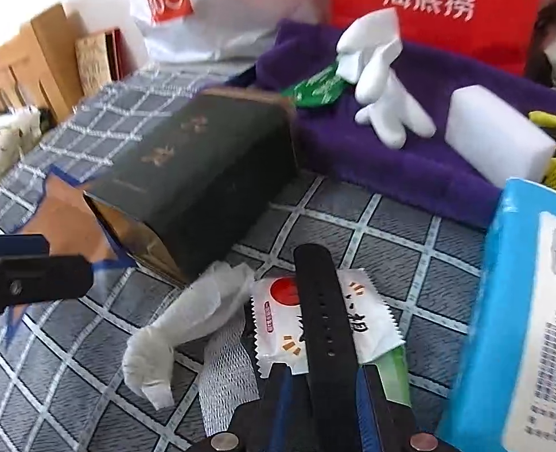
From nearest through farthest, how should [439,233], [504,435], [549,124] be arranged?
[504,435], [439,233], [549,124]

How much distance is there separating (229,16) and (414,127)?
250mm

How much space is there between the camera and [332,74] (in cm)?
33.0

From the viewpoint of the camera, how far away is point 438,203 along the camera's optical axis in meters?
0.20

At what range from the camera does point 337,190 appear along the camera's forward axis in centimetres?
23.8

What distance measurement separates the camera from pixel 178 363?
175 millimetres

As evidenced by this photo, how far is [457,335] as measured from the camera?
16.2 cm

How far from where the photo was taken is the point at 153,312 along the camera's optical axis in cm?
19.8

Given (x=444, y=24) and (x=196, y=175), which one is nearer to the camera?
(x=196, y=175)

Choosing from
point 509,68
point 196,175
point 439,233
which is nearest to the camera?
point 196,175

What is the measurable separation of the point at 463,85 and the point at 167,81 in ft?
1.11

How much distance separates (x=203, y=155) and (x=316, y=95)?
0.16 meters

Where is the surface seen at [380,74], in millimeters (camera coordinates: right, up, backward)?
(69, 111, -231)

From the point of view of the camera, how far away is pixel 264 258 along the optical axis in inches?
8.34

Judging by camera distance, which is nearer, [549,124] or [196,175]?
[196,175]

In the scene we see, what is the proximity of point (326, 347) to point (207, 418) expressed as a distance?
6.3cm

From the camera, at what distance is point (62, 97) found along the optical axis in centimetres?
76.1

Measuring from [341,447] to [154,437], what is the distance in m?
0.11

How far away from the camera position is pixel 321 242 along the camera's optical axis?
21.3cm

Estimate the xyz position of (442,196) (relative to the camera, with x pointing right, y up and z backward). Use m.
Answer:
(0.099, 0.020, -0.199)

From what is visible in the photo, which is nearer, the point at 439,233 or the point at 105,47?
the point at 439,233

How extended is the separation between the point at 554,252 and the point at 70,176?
38.5 cm

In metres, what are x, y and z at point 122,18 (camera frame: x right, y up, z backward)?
(-0.361, 0.480, -0.648)
